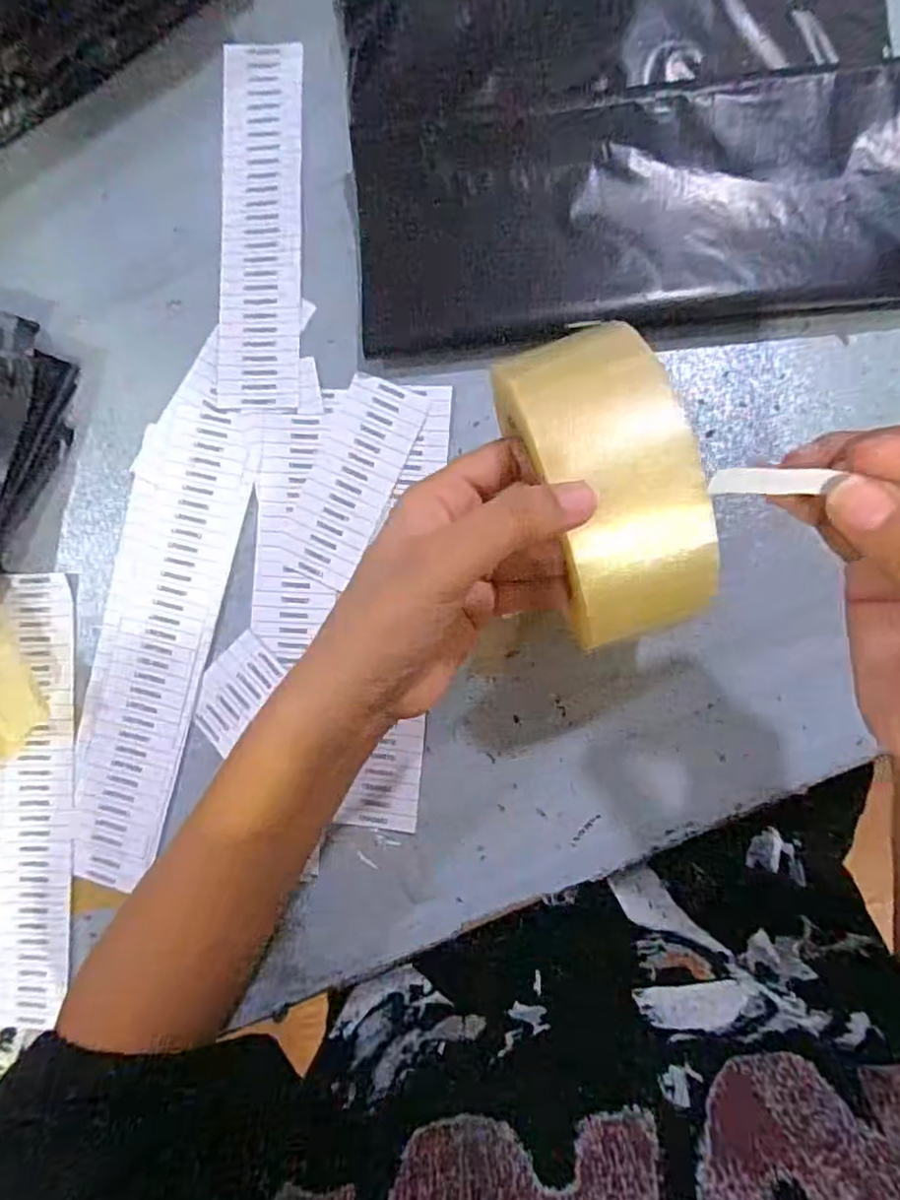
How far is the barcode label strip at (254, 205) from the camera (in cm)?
34.4
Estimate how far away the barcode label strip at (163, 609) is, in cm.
33.7
